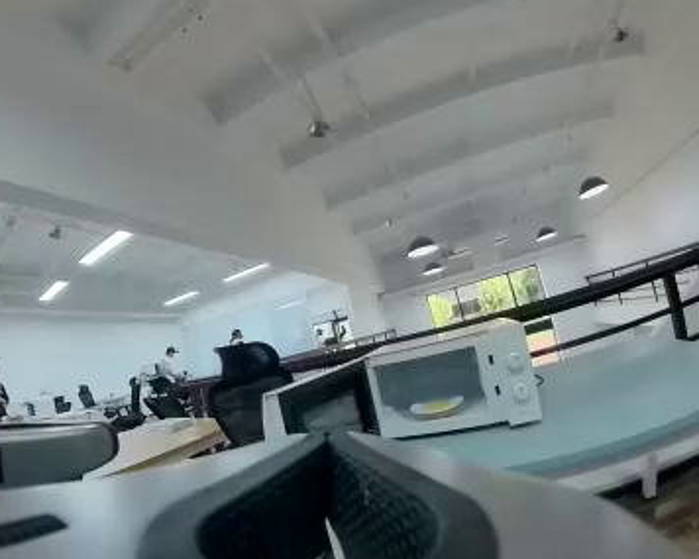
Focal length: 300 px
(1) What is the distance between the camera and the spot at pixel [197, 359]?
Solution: 15.9 ft
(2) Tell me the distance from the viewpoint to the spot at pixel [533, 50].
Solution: 9.3 ft
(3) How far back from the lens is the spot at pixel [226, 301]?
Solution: 17.5 ft
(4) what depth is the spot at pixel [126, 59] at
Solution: 5.3 ft
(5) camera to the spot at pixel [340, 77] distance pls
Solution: 9.2 ft
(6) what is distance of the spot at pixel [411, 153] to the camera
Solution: 14.5 ft
